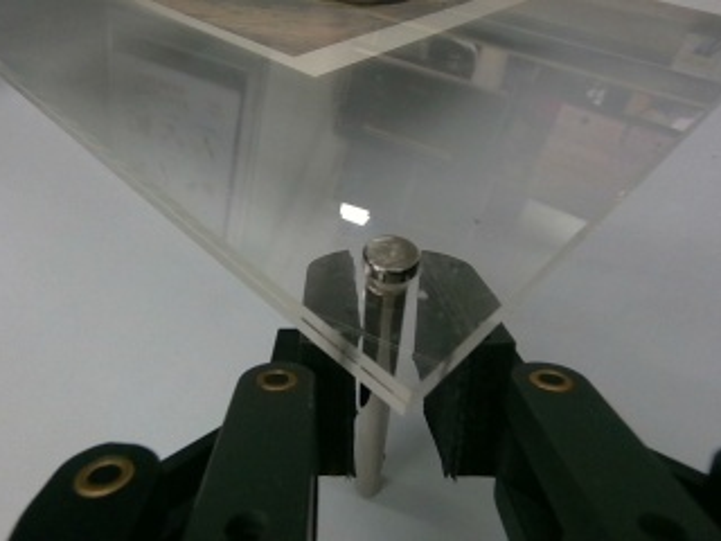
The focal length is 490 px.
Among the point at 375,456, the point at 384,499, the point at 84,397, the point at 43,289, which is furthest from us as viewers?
the point at 43,289

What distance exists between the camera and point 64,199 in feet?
0.612

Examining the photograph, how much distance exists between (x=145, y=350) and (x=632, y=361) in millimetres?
134

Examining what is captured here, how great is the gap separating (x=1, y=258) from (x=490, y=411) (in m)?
0.180

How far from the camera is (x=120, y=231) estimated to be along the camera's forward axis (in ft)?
0.567

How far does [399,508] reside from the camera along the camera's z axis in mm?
111

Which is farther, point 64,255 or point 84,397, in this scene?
point 64,255

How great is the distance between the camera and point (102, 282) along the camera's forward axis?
0.521 feet

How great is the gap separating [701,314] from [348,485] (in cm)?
10.3

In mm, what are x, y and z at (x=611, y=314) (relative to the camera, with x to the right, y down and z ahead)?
(68, 12, 136)

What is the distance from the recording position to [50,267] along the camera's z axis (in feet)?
0.542

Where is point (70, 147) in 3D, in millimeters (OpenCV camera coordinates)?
(-126, -54, 207)

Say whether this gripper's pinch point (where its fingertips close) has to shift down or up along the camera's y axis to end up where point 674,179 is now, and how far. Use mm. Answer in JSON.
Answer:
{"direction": "up", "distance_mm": 38}

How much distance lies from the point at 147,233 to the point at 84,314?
3.5 cm

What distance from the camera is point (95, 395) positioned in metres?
0.134

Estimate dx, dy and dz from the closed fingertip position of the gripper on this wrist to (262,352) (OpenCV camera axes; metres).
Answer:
(-0.032, 0.015, 0.026)

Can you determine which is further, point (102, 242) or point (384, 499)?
point (102, 242)

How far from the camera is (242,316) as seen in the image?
0.482 ft

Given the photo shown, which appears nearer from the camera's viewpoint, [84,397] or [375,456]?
[375,456]

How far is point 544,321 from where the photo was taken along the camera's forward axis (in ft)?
0.448

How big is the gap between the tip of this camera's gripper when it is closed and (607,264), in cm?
7.6

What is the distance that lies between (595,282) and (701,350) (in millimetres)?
30

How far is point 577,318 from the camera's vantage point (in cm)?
13.6

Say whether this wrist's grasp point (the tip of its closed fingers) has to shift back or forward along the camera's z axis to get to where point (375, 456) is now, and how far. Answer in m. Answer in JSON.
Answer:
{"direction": "back", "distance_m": 0.025}

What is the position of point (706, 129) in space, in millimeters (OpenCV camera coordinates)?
(121, -49, 176)

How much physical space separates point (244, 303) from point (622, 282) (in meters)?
0.111

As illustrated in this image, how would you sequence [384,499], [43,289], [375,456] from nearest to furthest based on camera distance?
[375,456], [384,499], [43,289]
